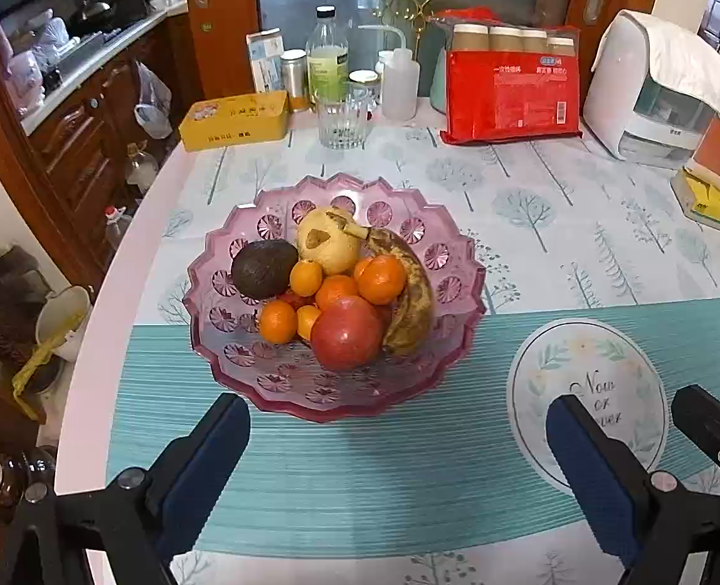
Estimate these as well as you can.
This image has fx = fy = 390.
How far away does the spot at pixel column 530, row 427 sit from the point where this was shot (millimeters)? Roughly 323 mm.
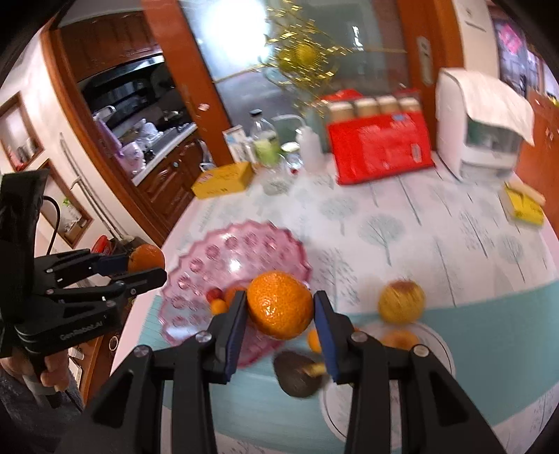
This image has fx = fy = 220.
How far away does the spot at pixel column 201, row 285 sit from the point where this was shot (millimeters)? Roughly 396 mm.
